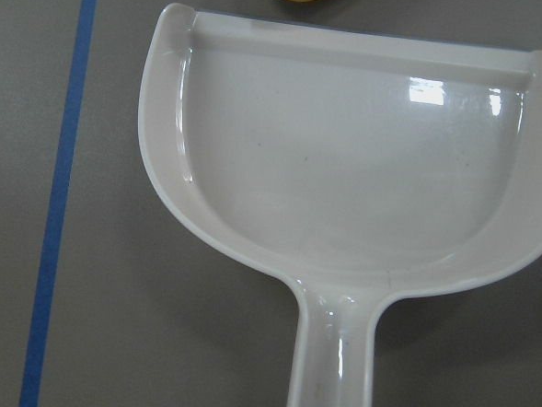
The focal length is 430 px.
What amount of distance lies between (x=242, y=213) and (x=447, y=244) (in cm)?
11.7

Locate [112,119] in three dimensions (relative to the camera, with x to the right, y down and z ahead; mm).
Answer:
(-98, -52, 267)

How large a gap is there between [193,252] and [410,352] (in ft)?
0.43

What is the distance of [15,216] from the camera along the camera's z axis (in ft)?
0.84

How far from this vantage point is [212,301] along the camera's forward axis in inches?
9.44

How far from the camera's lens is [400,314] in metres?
0.23

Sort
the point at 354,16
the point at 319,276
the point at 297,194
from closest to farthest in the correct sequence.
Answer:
the point at 319,276, the point at 297,194, the point at 354,16

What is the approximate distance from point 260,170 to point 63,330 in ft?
0.47

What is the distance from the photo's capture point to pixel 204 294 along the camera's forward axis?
0.24 metres

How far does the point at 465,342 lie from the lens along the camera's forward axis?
0.753ft

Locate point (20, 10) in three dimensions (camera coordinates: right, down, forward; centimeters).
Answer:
(-16.7, -12.9, 28.7)

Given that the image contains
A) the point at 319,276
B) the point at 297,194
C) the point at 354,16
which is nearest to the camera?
the point at 319,276

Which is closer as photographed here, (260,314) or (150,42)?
(260,314)

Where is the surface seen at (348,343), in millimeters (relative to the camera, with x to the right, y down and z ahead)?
(34, 61, 187)

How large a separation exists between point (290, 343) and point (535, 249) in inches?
5.09

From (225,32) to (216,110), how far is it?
52 millimetres

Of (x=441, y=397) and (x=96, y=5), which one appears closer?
(x=441, y=397)

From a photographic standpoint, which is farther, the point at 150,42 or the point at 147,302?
the point at 150,42

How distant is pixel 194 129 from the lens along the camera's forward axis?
26.0cm

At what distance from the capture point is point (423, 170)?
9.82 inches

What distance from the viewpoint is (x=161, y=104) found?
24.7cm

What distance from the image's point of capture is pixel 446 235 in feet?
0.79

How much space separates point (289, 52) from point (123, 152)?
11.9cm
